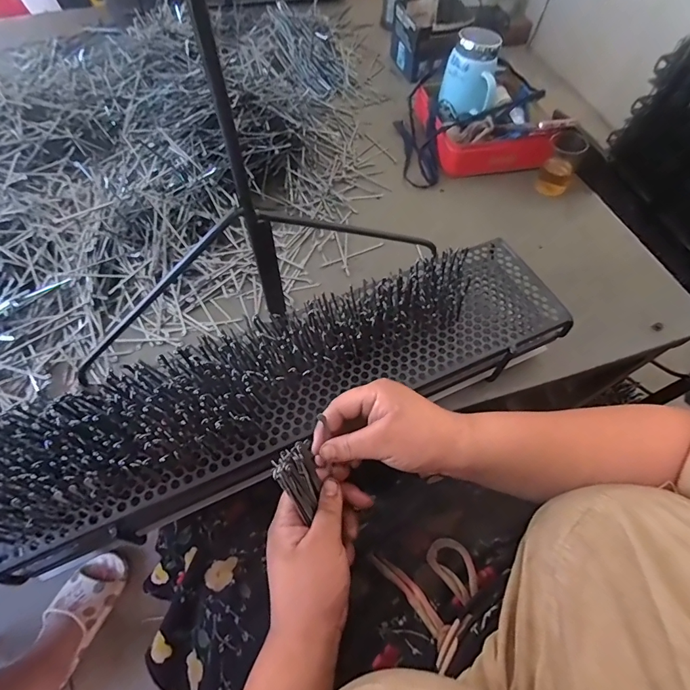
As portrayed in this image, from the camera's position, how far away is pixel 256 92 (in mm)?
647

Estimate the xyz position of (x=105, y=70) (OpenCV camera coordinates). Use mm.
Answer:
(-464, -532, 775)

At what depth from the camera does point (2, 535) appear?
33.1 centimetres

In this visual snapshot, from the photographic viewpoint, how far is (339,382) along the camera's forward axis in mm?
419

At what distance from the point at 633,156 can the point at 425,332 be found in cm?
128.6

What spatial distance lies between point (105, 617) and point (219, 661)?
55.9 centimetres

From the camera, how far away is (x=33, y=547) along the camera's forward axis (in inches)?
13.44

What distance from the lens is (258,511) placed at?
1.480 ft

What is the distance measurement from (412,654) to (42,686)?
0.813m

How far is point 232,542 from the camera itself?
1.439 feet

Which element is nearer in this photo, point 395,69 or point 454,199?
point 454,199

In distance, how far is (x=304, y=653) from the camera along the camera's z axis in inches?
11.01

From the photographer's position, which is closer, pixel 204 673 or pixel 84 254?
pixel 204 673

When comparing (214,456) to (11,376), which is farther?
(11,376)

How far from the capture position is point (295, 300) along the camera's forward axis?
566 millimetres

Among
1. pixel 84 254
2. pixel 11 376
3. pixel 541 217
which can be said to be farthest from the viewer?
pixel 541 217

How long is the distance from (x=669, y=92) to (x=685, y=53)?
0.091 meters

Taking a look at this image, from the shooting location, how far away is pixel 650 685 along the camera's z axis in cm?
17.9

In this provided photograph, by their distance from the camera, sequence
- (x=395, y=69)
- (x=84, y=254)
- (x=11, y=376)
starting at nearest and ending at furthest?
(x=11, y=376) < (x=84, y=254) < (x=395, y=69)

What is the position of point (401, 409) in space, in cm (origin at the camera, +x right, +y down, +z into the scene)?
(4.6, 5.3, 32.7)

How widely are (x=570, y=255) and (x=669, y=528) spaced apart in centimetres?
49.7

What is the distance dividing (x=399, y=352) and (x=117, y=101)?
744 millimetres

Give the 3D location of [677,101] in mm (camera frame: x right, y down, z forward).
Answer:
(927, -680, 1115)
